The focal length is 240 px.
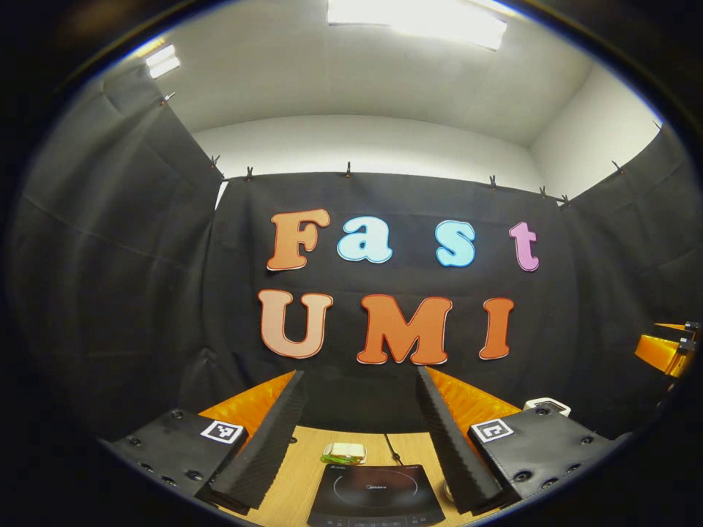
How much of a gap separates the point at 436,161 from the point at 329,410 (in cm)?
258.3

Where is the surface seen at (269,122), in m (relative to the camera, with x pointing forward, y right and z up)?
(2.423, -1.096, 2.114)

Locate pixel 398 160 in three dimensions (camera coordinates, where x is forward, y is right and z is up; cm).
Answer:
(220.7, 48.3, 122.8)

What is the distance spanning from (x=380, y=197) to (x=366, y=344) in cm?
77.9

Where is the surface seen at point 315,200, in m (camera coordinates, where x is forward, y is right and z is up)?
(1.128, -0.183, 0.361)

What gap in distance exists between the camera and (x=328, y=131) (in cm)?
236.7

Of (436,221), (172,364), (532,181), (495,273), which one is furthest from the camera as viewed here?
(532,181)

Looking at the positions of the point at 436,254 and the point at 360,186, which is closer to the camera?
the point at 436,254

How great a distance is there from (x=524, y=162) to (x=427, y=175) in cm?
233.2

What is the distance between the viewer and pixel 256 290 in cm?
93.0

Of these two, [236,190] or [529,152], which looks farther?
[529,152]

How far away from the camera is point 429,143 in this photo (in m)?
2.27

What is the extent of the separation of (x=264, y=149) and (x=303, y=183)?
1.68m

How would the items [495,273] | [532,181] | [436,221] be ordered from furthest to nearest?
[532,181], [436,221], [495,273]

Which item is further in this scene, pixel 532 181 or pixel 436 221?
pixel 532 181

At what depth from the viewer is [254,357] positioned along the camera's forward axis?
33.02 inches

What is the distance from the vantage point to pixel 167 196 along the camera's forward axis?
25.80 inches

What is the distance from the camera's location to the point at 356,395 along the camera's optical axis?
2.485 ft

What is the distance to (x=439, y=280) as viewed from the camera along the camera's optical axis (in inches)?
35.23

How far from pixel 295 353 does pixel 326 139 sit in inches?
99.12

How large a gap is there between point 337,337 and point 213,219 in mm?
881

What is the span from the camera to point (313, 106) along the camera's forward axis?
2297 mm

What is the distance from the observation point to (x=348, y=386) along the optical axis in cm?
77.2
